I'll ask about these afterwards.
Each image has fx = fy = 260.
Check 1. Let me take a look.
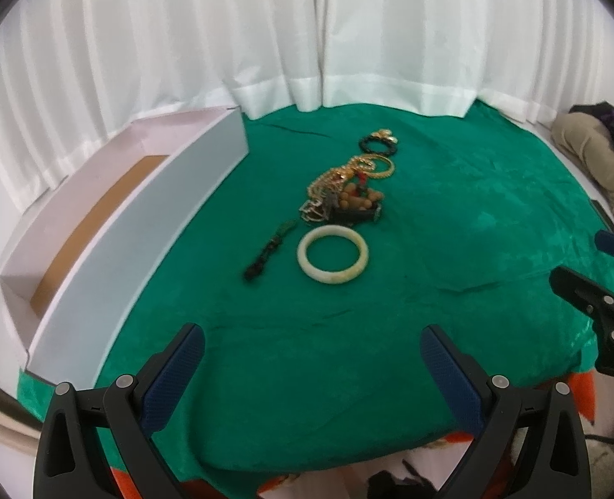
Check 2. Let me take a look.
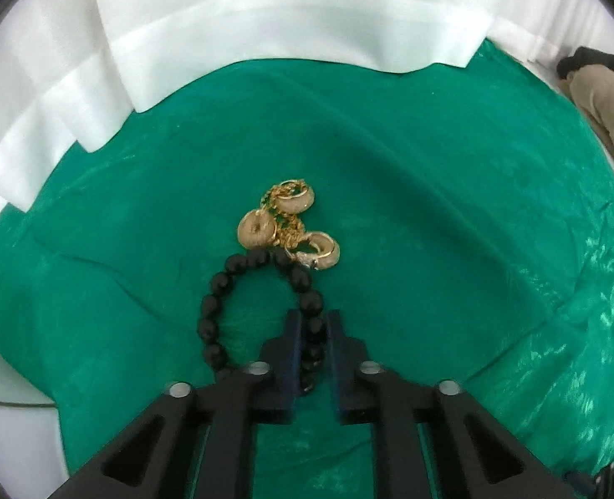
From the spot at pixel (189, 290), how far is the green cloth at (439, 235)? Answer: About 6.2 in, straight-line.
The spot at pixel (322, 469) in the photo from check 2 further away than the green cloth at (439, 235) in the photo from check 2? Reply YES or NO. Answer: NO
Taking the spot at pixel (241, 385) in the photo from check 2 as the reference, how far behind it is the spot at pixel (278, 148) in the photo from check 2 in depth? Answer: 4.1 in, approximately.
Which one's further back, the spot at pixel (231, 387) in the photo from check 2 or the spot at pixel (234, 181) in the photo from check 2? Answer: The spot at pixel (234, 181) in the photo from check 2, by depth.
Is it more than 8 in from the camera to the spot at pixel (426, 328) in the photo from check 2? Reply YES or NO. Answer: NO
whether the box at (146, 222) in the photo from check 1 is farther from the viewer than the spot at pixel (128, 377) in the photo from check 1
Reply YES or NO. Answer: YES
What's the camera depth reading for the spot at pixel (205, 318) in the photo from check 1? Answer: Roughly 9.6 in from the viewpoint.
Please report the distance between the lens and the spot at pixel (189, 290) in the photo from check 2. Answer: Close to 5.4 in.
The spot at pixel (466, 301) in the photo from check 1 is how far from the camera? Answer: Around 9.3 in.
